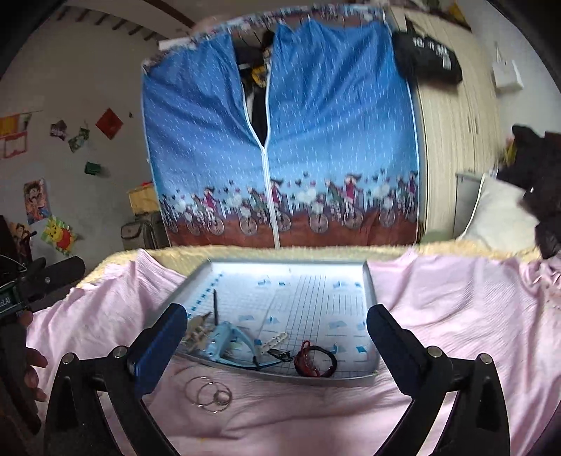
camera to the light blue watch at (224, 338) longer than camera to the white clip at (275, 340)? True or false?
False

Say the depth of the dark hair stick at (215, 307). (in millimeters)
364 millimeters

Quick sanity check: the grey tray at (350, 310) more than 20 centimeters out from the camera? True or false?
True

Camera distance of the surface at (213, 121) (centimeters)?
94.5 centimeters

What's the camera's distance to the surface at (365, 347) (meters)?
0.248 meters

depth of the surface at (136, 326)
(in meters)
0.308 meters

